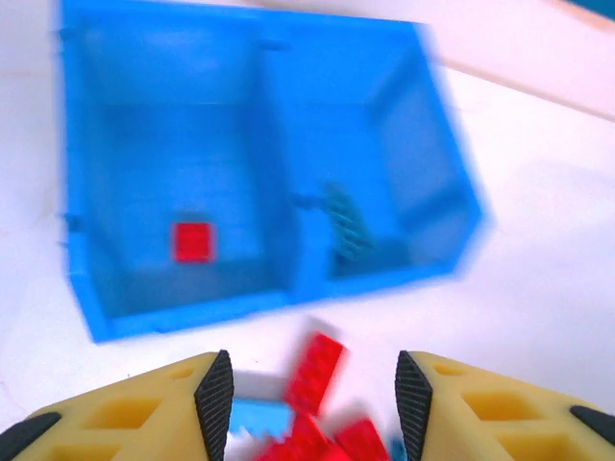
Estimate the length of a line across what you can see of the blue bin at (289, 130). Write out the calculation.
True span ≈ 29.6 cm
Opposite edges: (67, 170), (461, 158)
Span in the image = √((461 − 67)² + (170 − 158)²) = 394 px
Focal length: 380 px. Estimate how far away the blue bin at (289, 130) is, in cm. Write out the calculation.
Depth = focal length × true span / span in the image = 380 × 29.6 / 394 = 28.5 cm
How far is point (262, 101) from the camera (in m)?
0.32
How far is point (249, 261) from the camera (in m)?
0.35
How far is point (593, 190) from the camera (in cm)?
53.2
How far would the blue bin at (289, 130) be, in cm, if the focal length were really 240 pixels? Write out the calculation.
Depth = focal length × true span / span in the image = 240 × 29.6 / 394 = 18.0 cm
